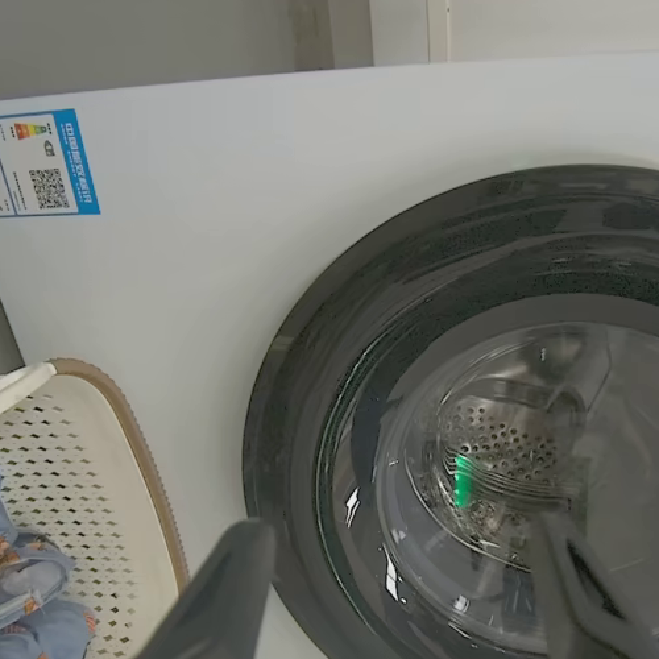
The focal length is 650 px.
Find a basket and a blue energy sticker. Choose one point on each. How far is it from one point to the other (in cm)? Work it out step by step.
Basket: at (48, 414), depth ≈ 47.3 cm
Blue energy sticker: at (25, 168), depth ≈ 43.4 cm
Difference across the image ≈ 16.8 cm
Depth difference = 47.3 − 43.4 = 3.9 cm
Distance = √(difference across the image² + depth difference²) = √(16.8² + 3.9²) = 17.2 cm
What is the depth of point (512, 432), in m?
0.51
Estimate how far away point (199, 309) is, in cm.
45.7
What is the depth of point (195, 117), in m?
0.40
